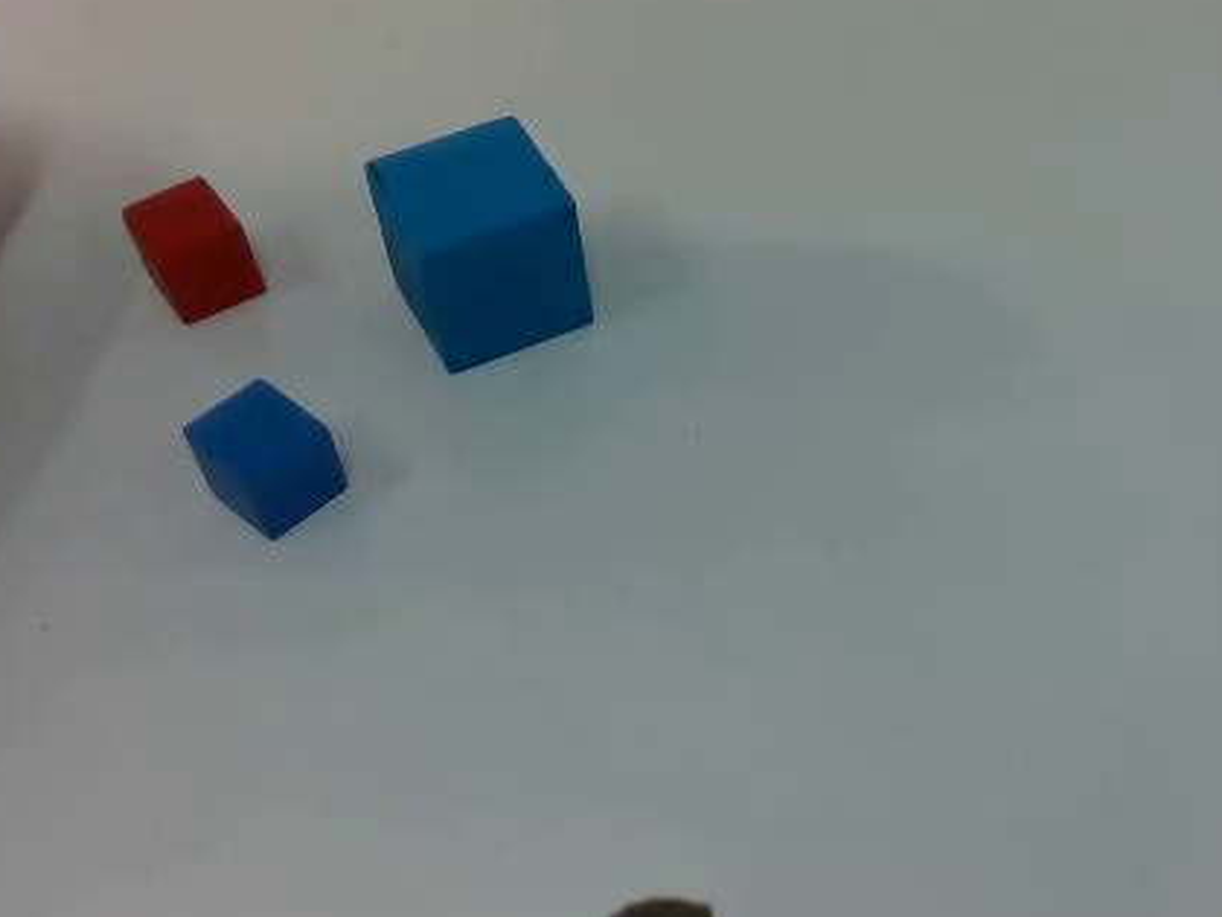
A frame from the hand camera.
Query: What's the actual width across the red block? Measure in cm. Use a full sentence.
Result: Width-wise, the red block comes in at 3.1 centimetres.
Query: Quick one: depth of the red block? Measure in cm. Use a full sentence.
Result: The range from the camera to the red block is 55.0 centimetres.
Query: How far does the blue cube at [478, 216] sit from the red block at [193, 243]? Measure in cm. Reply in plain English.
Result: Straight-line distance, the red block at [193, 243] to the blue cube at [478, 216]: 9.9 centimetres.
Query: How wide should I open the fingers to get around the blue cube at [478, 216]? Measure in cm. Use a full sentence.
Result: The breadth of the blue cube at [478, 216] is about 5.9 centimetres.
